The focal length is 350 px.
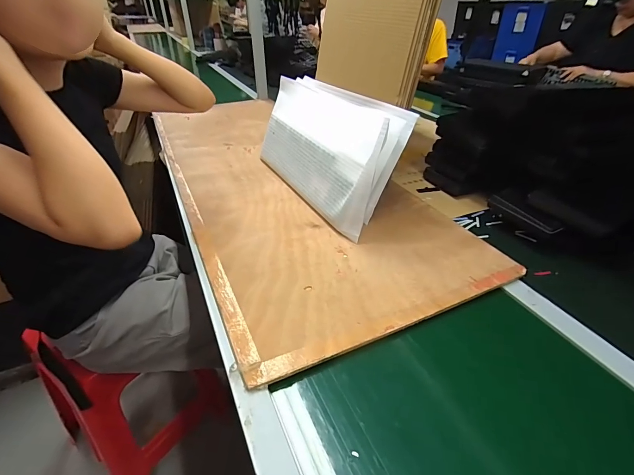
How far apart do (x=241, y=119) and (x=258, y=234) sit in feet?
2.55

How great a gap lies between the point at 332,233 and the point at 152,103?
0.49m

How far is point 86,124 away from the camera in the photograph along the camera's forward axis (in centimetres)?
63.2

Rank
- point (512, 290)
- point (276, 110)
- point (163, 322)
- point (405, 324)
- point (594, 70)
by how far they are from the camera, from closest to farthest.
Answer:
point (405, 324) < point (512, 290) < point (163, 322) < point (276, 110) < point (594, 70)

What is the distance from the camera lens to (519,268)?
601mm

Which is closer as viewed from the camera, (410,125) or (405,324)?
(405,324)

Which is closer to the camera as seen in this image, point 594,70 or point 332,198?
point 332,198

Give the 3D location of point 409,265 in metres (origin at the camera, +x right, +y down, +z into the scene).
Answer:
(0.162, 0.049, 0.610)

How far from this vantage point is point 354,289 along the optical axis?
1.816 ft

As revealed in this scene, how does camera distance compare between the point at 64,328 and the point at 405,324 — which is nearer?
the point at 405,324

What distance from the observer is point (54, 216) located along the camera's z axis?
0.40 m

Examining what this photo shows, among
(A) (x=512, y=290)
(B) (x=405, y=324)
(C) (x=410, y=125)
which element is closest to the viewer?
(B) (x=405, y=324)

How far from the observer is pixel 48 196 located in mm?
401

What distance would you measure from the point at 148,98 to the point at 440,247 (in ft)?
2.25

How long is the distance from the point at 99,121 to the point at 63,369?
526 millimetres

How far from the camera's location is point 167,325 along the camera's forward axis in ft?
2.35

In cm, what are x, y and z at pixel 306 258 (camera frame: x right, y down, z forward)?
(-1.9, 3.7, 62.1)

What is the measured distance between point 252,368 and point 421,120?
43.98 inches

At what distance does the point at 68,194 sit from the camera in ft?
1.32

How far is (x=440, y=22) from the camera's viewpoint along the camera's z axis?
230.9cm

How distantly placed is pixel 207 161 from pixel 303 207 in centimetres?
39.8

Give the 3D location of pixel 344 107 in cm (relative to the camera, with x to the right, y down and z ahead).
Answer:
(6.0, -28.4, 76.0)

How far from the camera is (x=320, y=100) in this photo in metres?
0.82
